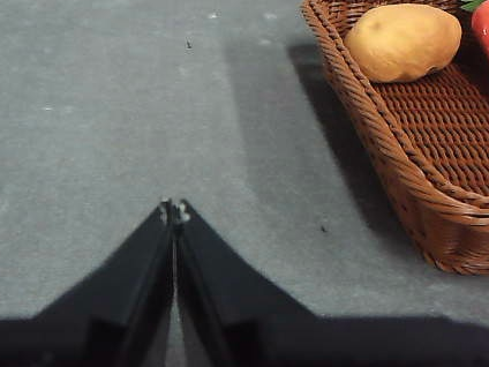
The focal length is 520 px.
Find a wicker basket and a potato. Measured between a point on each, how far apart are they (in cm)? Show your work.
Wicker basket: pixel (451, 156), depth ≈ 34.3 cm
Potato: pixel (403, 42), depth ≈ 39.2 cm
Difference in the image plane ≈ 8.2 cm
Depth difference = 39.2 - 34.3 = 4.9 cm
Distance = √(difference in the image plane² + depth difference²) = √(8.2² + 4.9²) = 9.6 cm
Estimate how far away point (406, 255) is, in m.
0.284
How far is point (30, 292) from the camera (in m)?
0.256
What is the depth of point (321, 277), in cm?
26.9
